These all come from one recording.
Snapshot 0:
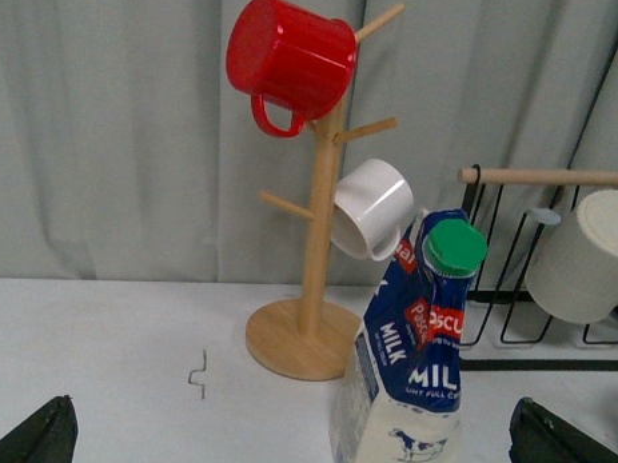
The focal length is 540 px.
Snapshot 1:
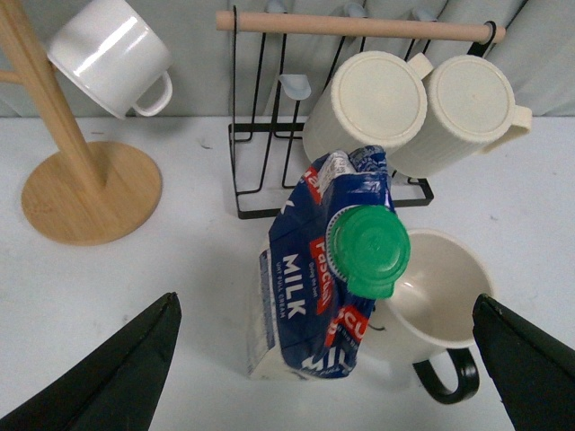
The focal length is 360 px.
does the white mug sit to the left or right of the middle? left
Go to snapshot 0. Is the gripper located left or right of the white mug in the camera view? left
